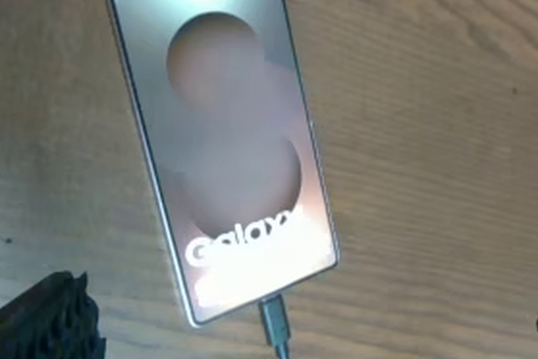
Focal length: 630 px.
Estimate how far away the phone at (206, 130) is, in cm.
29.0
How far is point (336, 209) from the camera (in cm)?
32.0
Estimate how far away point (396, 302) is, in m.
0.341
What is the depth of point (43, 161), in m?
0.248
